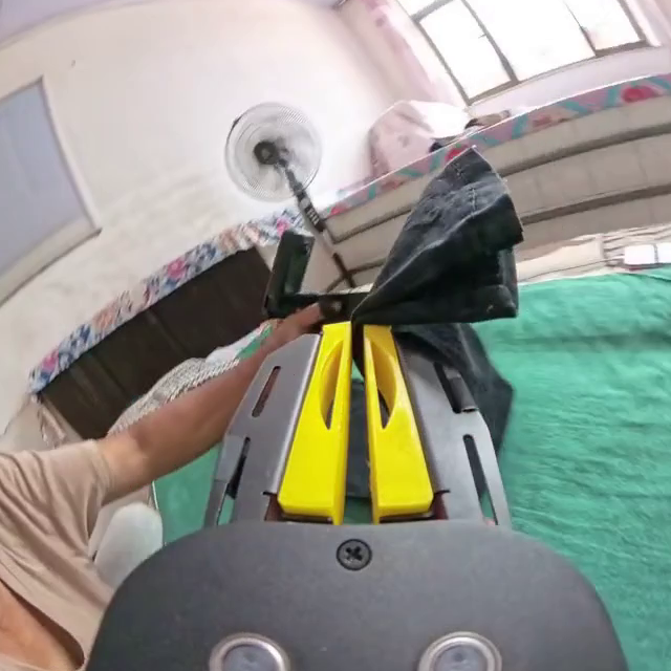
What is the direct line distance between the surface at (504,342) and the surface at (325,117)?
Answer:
2.48 metres.
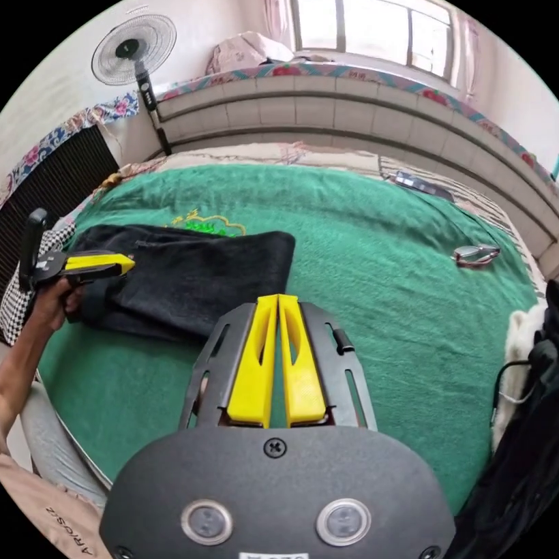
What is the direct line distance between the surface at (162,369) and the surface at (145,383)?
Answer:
0.04 metres.
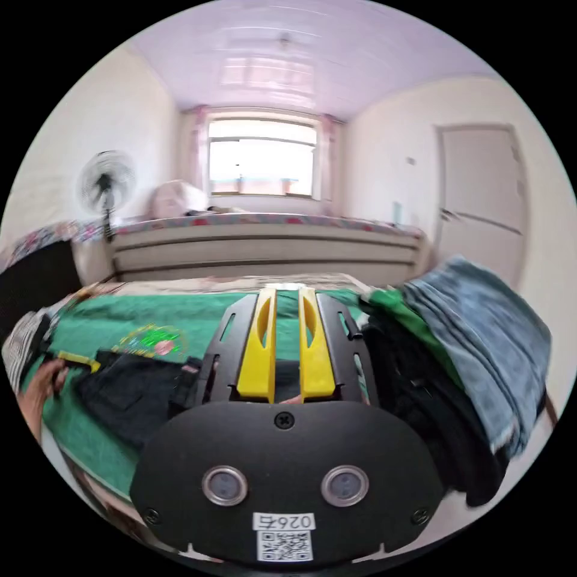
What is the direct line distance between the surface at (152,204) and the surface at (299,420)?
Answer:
2.90 metres.
